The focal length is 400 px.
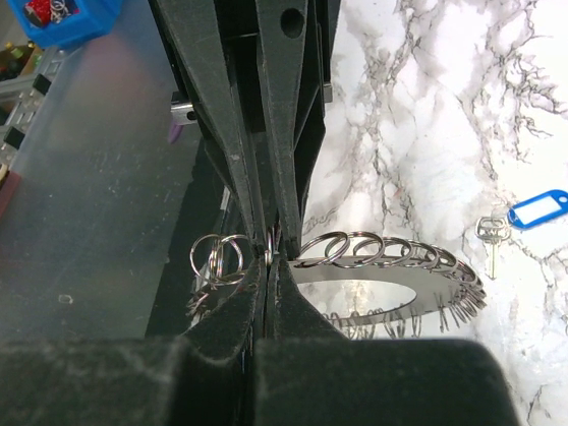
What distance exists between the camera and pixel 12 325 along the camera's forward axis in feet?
1.62

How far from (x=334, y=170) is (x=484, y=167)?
13.9 cm

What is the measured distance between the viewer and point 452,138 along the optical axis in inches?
14.73

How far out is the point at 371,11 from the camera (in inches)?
19.38

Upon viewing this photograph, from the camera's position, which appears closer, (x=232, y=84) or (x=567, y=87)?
(x=232, y=84)

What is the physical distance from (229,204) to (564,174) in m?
0.31

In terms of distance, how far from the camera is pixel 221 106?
0.461 ft

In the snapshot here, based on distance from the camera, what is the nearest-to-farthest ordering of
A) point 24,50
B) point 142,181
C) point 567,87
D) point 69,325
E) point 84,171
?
point 567,87 < point 69,325 < point 142,181 < point 84,171 < point 24,50

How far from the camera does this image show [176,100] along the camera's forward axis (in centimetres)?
19.9

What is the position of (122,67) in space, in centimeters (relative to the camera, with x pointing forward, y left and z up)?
(65.8, 26.6, 24.0)

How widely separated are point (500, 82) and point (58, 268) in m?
0.55

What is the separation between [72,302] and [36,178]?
254mm

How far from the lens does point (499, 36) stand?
0.40 metres

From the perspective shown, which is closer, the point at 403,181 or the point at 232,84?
the point at 232,84

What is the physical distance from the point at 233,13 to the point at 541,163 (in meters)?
0.30

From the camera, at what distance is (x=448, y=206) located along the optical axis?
347 mm

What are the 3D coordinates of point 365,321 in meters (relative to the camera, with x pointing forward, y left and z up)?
(0.326, -0.067, -0.089)

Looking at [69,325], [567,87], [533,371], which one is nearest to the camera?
[533,371]

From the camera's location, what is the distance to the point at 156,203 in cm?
48.7

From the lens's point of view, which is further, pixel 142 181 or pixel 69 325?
pixel 142 181

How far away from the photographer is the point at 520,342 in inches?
11.14

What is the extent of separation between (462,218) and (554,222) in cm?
6.7

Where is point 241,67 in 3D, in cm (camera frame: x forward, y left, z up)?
(17.3, 1.8, 6.3)
